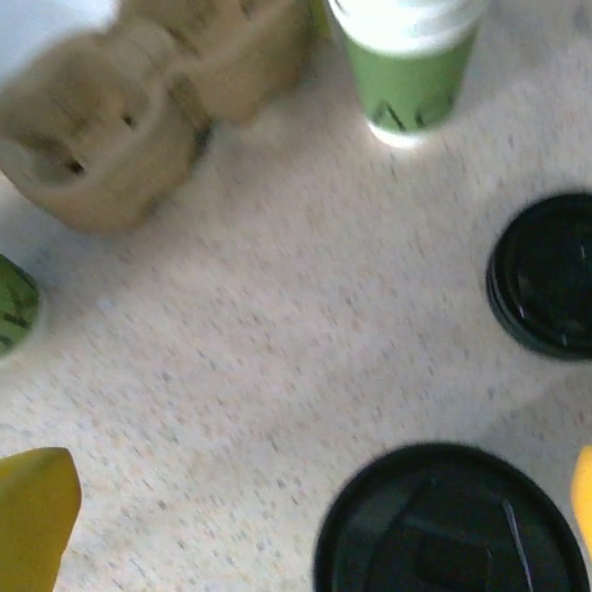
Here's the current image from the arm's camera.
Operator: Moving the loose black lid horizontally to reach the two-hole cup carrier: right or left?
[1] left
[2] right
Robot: [1]
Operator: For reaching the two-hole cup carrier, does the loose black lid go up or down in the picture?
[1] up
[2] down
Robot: [1]
